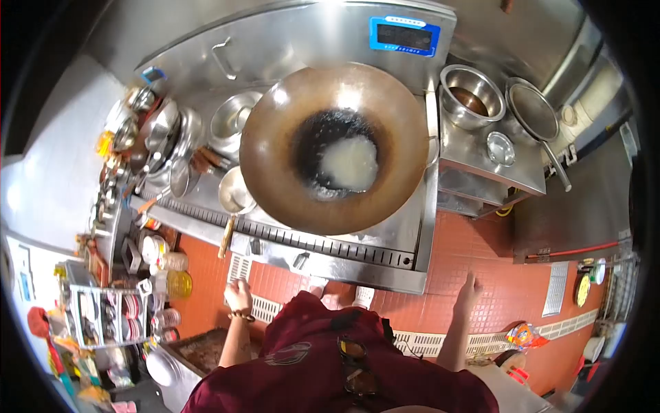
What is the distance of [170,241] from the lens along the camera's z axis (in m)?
1.62

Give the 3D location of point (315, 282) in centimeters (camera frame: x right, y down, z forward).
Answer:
(-5.5, 55.8, 142.3)

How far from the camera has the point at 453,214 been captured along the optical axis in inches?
52.33

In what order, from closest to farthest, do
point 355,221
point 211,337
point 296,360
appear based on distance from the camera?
point 296,360 < point 355,221 < point 211,337

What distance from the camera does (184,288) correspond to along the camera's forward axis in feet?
5.06

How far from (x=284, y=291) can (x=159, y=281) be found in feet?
4.16

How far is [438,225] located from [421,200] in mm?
859

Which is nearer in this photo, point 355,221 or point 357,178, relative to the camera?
point 355,221

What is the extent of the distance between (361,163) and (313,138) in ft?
0.70

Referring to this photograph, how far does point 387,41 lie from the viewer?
0.58 meters

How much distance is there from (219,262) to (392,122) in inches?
67.68

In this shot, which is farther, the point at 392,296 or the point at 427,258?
the point at 392,296

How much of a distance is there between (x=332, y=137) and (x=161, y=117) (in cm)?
101.8

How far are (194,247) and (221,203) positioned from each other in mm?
1461

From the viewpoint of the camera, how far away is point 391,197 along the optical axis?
0.58m

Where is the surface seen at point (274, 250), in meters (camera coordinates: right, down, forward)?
(-0.171, 0.163, 0.714)

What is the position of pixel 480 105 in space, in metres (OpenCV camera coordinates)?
(0.681, -0.424, 0.652)

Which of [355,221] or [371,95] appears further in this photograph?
[371,95]

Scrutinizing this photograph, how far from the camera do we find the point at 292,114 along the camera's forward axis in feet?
2.35

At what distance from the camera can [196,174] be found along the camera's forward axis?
0.87m

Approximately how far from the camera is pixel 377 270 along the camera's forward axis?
1.25 metres

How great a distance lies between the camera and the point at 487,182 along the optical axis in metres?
0.90

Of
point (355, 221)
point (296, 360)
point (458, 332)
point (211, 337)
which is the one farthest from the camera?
point (211, 337)
